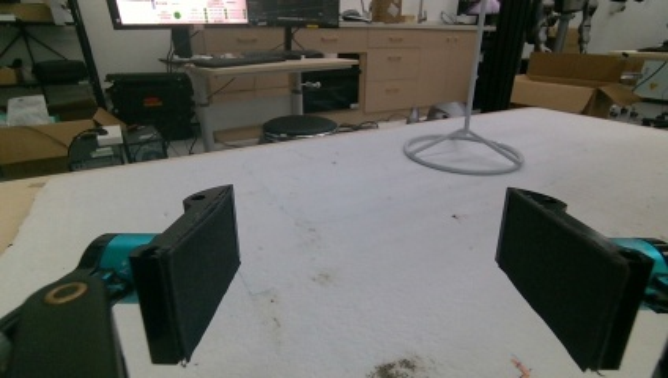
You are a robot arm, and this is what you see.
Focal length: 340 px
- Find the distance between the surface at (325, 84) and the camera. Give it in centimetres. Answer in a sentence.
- Judging by eye, the surface at (325, 84) is 242.9 cm from the camera.
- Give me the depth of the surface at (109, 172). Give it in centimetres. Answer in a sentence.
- Measured from the camera, the surface at (109, 172) is 37.4 cm away.
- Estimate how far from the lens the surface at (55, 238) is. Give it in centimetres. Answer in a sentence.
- The camera is separated from the surface at (55, 238) by 25.1 cm.
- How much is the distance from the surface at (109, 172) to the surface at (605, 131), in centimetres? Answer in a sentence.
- A straight line from the surface at (109, 172) to the surface at (605, 131) would be 75.3 cm long.
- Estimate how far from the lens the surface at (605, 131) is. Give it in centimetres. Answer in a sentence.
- The surface at (605, 131) has a depth from the camera of 58.7 cm.
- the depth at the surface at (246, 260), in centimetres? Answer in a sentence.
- The range from the camera to the surface at (246, 260) is 22.9 cm.
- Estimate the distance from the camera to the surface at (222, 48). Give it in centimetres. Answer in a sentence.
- The image puts the surface at (222, 48) at a depth of 203.2 cm.
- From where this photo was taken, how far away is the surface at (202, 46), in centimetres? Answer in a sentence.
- In this image, the depth of the surface at (202, 46) is roughly 197.0 cm.
